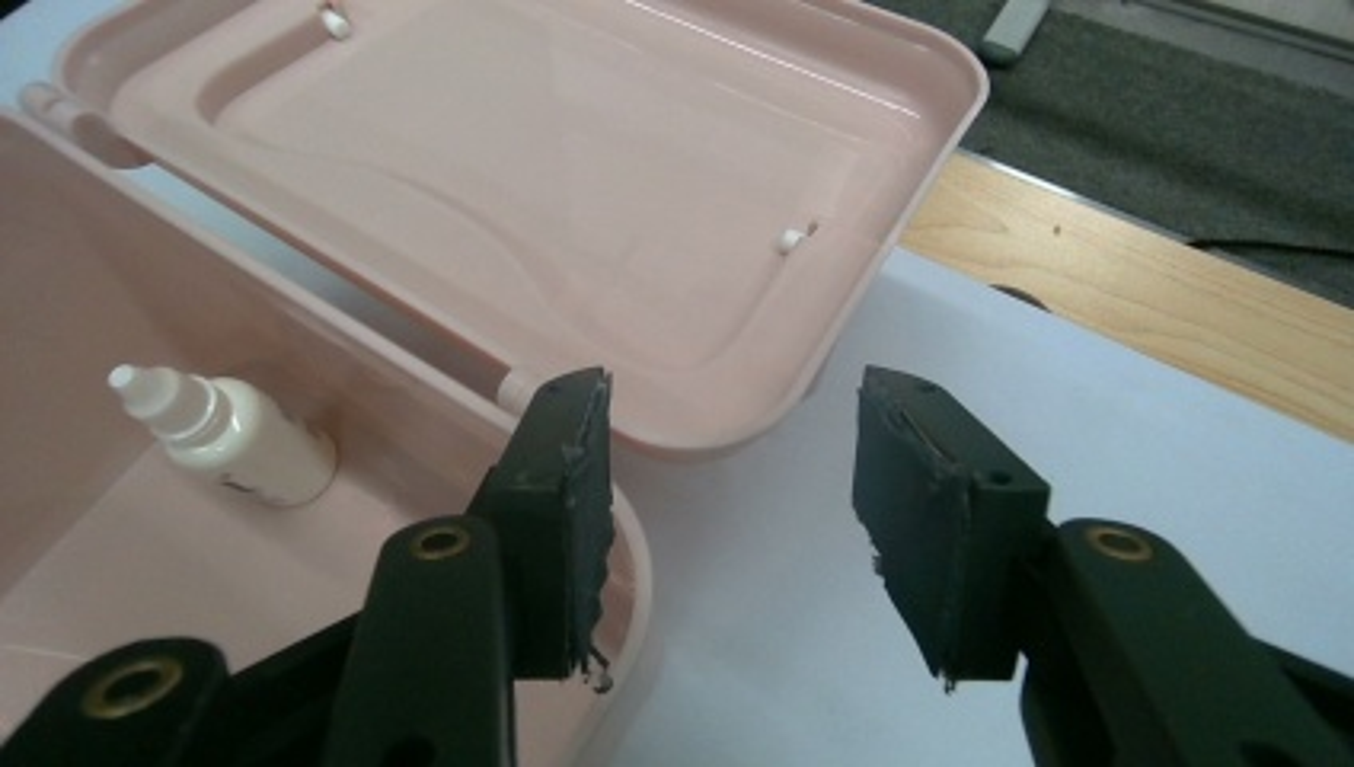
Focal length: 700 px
Before the grasp: does the bottle fit within a 50 millimeters grip aperture?
Answer: yep
